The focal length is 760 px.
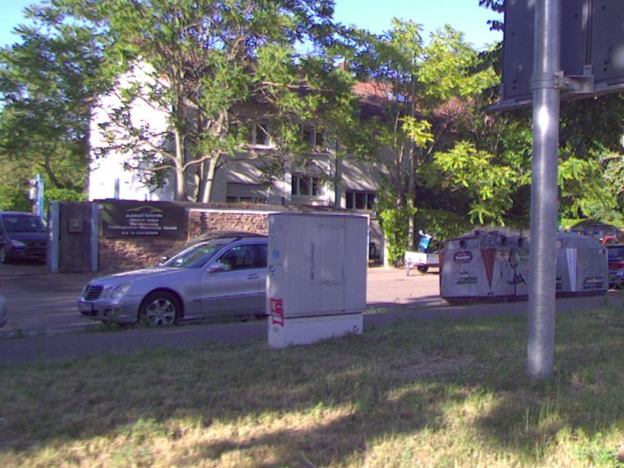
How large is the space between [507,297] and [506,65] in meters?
8.77

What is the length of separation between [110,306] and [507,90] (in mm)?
6840

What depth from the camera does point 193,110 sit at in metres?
31.7

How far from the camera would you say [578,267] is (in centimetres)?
1672

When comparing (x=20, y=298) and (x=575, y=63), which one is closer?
(x=575, y=63)

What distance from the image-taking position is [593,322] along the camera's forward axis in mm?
9513

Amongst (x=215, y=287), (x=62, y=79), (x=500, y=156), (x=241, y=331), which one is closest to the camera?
(x=241, y=331)

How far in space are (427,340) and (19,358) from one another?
4248mm

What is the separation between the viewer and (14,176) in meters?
68.1

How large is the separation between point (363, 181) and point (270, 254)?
29.2 m

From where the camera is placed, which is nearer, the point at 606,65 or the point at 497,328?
the point at 606,65

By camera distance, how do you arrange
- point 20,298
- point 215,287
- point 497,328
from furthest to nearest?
1. point 20,298
2. point 215,287
3. point 497,328

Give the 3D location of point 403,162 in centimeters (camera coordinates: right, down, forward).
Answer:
(476, -353, 3879)

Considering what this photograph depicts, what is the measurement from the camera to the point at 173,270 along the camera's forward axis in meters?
12.1

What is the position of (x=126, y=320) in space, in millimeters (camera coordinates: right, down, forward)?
(-2705, 1229, 11470)

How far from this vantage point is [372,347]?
25.6 feet

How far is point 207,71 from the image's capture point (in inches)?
1105

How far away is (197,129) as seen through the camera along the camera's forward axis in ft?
91.3

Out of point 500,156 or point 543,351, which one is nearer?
point 543,351

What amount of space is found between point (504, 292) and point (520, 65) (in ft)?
28.4

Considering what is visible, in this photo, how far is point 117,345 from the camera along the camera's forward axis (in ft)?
29.6

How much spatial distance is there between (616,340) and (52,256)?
19.0 meters

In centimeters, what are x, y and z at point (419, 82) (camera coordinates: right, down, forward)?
(514, -691, 3555)
